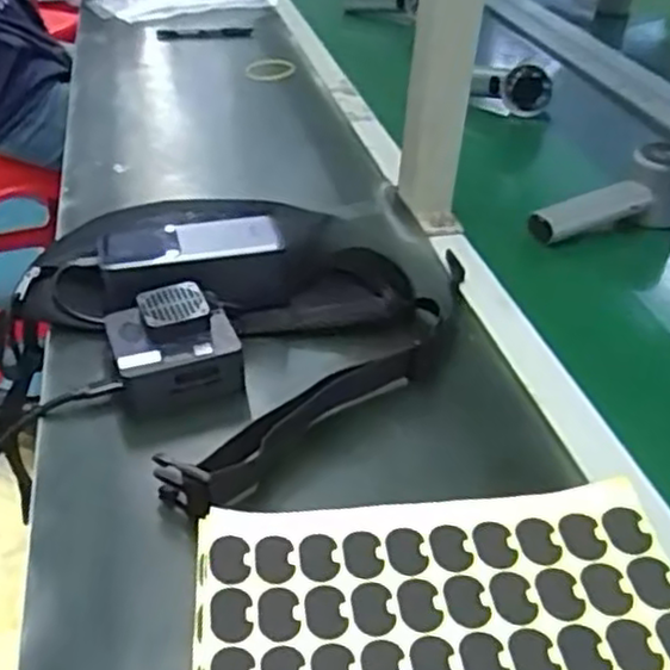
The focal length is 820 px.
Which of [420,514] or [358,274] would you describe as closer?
[420,514]

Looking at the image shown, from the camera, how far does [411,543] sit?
411 millimetres

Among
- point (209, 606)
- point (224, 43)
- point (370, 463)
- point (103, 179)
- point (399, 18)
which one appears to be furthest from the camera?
point (399, 18)

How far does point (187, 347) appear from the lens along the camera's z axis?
0.518m

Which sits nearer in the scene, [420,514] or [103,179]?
[420,514]

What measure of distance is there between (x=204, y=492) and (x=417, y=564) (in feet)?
0.380

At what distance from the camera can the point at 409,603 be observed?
38.0cm

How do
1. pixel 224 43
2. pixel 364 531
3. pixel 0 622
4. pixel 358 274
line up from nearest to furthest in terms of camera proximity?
1. pixel 364 531
2. pixel 358 274
3. pixel 0 622
4. pixel 224 43

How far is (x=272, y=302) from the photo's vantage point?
0.596m

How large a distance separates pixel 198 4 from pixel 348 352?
3.298 feet

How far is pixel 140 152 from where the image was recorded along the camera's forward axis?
2.992 feet

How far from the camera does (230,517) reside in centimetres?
41.9

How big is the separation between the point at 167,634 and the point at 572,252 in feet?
1.866

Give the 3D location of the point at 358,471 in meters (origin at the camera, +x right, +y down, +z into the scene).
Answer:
(0.013, 0.077, 0.460)

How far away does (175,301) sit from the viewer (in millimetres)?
534

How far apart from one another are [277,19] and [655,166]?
0.757 meters

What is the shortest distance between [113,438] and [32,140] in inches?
46.48

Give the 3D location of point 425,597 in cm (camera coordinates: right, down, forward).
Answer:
(4.2, 12.5, 38.3)

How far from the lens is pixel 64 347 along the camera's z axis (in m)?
0.577

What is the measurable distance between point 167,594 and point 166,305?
0.677 feet

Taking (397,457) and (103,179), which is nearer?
(397,457)

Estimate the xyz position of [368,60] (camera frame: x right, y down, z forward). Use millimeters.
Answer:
(55, -458, 1420)

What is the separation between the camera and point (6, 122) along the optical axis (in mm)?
1498
